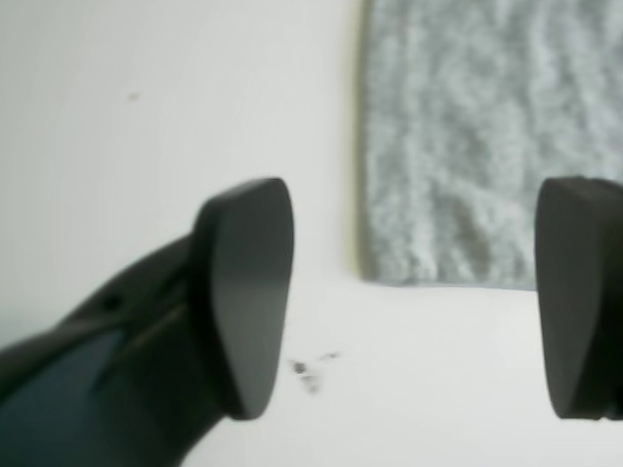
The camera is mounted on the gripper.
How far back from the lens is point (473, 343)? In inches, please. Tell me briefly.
I'd estimate 8.1 in.
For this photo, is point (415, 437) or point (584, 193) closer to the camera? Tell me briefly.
Point (584, 193) is nearer.
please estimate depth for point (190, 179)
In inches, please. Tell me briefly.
Close to 8.9 in.
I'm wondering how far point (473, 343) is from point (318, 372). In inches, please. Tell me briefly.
They're about 2.3 in apart.
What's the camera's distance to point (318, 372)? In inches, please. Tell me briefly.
Maybe 8.1 in.
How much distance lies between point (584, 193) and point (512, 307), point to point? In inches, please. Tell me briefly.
The distance is about 5.4 in.
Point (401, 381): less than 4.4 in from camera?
no
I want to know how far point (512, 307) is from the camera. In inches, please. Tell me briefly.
That's 8.2 in.
